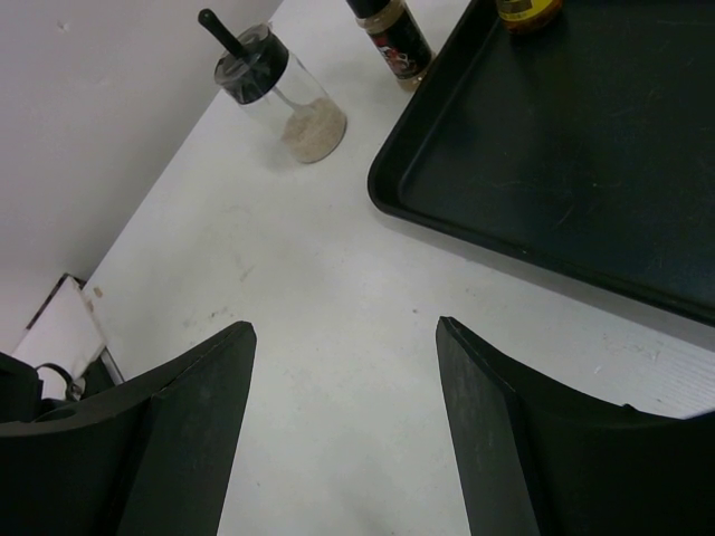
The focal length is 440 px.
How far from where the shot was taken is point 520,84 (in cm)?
32.6

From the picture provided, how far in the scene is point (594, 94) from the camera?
11.35 inches

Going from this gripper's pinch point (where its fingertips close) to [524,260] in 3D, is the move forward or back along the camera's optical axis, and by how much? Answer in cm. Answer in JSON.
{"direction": "forward", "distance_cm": 10.2}

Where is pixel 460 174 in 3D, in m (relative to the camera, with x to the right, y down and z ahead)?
(0.074, -0.071, 0.321)

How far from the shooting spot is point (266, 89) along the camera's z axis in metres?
0.351

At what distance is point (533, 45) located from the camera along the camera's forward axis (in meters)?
0.333

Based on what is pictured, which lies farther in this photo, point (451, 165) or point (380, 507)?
point (451, 165)

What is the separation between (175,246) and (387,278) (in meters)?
0.295

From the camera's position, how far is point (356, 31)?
47.5 centimetres

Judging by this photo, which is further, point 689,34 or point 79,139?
point 79,139

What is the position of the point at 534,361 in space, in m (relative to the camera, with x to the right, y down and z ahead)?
(0.098, 0.050, 0.244)

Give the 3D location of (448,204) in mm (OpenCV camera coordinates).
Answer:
(64, -48, 317)

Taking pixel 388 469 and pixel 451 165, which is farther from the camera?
pixel 451 165

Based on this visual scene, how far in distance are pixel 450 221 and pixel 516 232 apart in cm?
4.8

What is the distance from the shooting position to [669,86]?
0.862 ft

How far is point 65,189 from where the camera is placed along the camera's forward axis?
58.6 centimetres

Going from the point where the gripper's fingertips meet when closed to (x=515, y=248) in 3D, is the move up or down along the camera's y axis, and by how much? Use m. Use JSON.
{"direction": "up", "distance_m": 0.033}

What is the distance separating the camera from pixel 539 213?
27.6 cm

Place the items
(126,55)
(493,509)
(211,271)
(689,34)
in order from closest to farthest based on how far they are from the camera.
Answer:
1. (493,509)
2. (689,34)
3. (211,271)
4. (126,55)

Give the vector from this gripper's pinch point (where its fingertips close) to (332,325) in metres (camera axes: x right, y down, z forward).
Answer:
(-0.015, 0.021, 0.183)

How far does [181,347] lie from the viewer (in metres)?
0.422

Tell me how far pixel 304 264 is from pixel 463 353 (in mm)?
274

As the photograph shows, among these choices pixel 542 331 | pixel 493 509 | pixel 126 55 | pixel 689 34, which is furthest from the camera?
pixel 126 55

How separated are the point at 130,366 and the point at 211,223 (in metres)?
0.173

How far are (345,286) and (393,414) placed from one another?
0.349ft

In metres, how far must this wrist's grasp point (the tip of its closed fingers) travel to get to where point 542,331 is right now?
0.148

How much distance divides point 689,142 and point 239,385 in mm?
271
